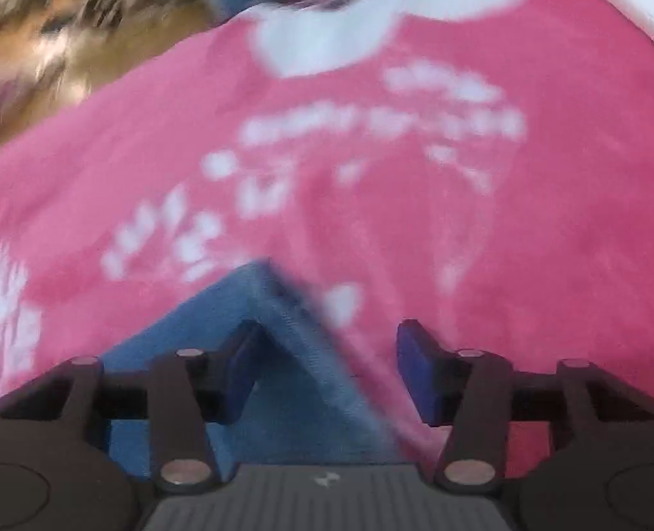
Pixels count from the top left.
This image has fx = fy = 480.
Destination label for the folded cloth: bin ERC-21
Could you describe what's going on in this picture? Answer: A dark two-fingered gripper is held over a pink cloth with pale, flower-like markings. A folded piece of blue denim-like fabric pokes up near the left finger, and something shiny and golden-brown shows in the upper left corner. The view is rather blurry.
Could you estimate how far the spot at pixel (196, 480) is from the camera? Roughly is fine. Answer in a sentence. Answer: The z-distance from the camera to the spot at pixel (196, 480) is 2 inches.
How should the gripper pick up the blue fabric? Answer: Pinch its raised corner gently and lift.
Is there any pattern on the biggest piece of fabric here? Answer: Yes, a white one.
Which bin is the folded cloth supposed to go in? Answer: The folded cloth should go in bin ERC-21.
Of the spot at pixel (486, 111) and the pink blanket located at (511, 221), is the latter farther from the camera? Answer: No.
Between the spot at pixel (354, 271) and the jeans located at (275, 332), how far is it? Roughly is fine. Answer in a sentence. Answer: Measured point to point, the jeans located at (275, 332) and the spot at pixel (354, 271) are 2 inches apart.
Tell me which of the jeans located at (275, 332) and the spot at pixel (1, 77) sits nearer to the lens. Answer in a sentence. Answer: Between the jeans located at (275, 332) and the spot at pixel (1, 77), the one more in the foreground is the jeans located at (275, 332).
